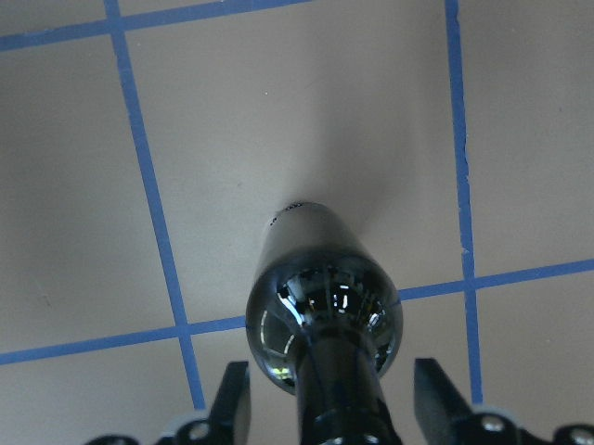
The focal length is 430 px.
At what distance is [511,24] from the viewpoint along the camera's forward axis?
1.041ft

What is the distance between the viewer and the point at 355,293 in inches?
7.11

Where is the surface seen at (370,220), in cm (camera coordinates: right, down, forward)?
(5.7, -0.2, 34.5)

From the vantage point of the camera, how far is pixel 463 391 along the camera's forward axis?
0.38 m

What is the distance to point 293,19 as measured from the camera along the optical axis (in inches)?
12.22

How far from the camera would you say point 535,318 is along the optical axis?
36.9cm

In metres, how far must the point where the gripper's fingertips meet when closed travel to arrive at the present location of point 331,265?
0.05

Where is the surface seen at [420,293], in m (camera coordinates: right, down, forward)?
(0.102, 0.059, 0.360)

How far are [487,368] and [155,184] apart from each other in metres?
0.32

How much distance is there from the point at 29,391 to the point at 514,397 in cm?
42.3

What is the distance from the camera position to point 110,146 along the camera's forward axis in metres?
0.32

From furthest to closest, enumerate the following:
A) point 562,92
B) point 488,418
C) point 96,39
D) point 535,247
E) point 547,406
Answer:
point 547,406
point 535,247
point 562,92
point 96,39
point 488,418

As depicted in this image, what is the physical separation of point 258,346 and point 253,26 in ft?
0.76

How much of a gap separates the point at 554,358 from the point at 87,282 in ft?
1.32

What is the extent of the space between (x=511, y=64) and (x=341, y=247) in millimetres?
228

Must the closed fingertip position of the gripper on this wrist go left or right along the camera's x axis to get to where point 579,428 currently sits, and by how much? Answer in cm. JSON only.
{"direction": "right", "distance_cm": 5.5}

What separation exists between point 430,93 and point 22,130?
305 mm

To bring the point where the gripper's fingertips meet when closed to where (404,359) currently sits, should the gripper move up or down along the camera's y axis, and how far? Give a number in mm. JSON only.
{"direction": "down", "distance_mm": 60}

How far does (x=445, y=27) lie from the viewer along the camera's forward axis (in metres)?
0.32

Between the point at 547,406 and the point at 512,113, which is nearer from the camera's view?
the point at 512,113

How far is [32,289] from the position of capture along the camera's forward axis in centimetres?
34.5

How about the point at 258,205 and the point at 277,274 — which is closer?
the point at 277,274

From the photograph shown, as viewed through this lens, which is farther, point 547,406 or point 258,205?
point 547,406

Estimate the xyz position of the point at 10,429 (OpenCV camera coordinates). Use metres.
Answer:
(-0.250, 0.180, 0.371)

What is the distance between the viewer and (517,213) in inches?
13.72

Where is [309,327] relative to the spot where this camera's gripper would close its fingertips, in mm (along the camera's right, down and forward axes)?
(-8, -17, 8)

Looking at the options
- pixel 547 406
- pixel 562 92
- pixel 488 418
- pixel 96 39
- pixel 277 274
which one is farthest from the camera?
pixel 547 406
